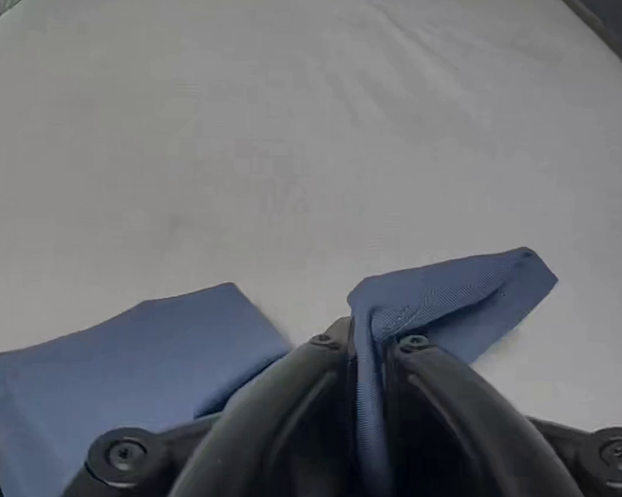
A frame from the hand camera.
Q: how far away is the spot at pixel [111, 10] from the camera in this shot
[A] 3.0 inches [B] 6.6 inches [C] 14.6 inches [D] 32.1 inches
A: C
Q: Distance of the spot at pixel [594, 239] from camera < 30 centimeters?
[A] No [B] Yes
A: B
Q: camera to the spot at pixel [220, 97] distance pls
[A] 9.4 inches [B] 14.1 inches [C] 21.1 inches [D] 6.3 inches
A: A
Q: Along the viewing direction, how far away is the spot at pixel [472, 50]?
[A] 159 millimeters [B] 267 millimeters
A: B
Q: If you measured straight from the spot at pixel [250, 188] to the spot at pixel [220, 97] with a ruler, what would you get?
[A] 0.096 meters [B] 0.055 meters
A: A
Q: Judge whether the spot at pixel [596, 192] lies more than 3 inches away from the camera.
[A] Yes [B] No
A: A
